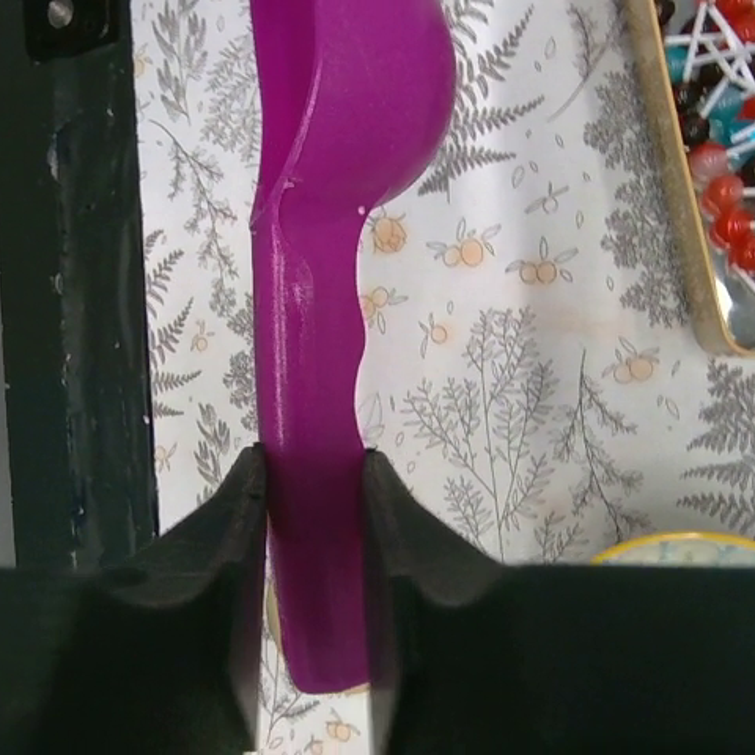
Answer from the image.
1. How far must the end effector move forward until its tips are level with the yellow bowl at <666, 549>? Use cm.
2.2
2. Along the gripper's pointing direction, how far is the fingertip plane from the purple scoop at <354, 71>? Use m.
0.044
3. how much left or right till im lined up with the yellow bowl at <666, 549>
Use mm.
right 132
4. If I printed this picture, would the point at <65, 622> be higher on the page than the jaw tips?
no
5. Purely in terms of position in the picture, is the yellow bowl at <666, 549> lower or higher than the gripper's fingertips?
lower
